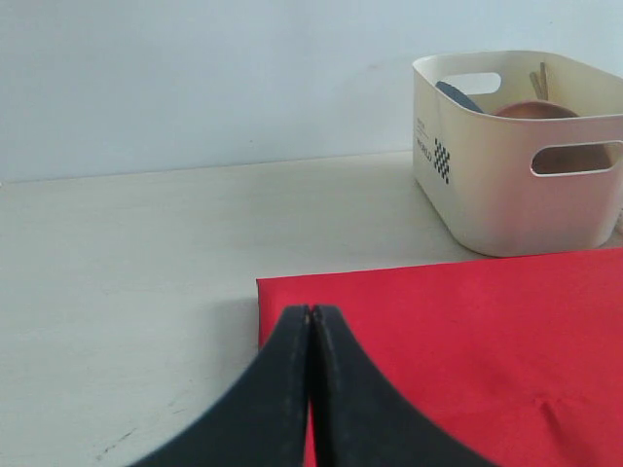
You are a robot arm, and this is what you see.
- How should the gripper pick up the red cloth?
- Pinch one edge and lift slowly
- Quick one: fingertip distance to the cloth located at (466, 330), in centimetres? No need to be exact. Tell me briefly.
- Right now, the cloth located at (466, 330) is 28 cm from the gripper tips.
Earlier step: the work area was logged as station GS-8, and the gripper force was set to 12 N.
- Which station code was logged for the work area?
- GS-8
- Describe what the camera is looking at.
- A plain red cloth lies flat on a pale surface, with a cream-coloured bin holding a few items behind it on the right. A pale wall runs along the back. The dark tips of the gripper reach in from the bottom of the view.
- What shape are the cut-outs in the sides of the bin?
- Wide slots with rounded corners
